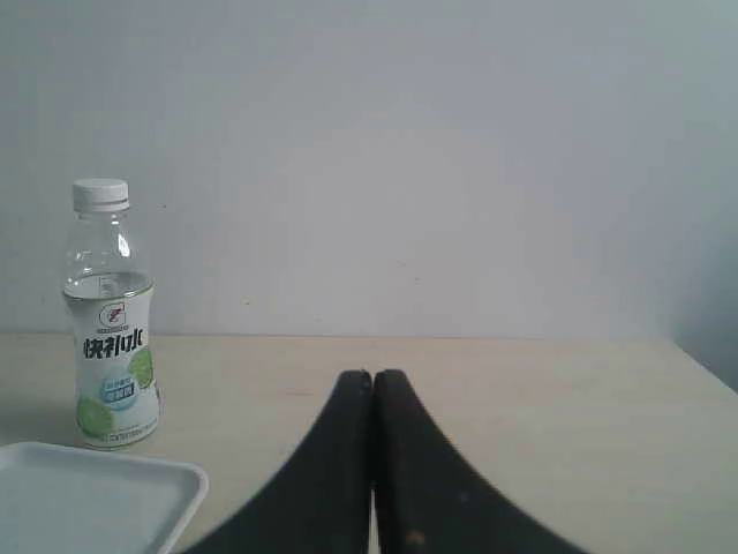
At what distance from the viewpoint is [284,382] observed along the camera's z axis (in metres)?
0.626

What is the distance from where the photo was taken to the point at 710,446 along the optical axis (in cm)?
53.8

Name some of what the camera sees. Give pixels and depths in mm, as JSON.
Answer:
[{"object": "wall", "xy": [461, 173], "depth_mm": 667}]

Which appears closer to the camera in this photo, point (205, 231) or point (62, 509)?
point (62, 509)

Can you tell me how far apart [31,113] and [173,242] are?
0.203 meters

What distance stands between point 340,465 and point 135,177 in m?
0.650

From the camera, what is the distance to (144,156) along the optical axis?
65.1cm

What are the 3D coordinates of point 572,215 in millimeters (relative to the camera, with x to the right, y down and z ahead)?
(248, -48, 690)

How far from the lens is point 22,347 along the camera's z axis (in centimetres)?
68.5

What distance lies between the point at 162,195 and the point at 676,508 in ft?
1.953

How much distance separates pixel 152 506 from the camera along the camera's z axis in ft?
1.448

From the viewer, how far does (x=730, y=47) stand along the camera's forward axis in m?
0.623

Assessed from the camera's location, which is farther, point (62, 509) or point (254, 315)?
point (254, 315)

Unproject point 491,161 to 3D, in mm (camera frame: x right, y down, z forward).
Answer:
(145, -109, 663)

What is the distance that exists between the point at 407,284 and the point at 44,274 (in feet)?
1.454

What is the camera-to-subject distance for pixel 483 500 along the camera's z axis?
0.069 m

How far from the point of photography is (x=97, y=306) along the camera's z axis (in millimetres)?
456

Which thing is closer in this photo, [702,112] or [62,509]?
[62,509]
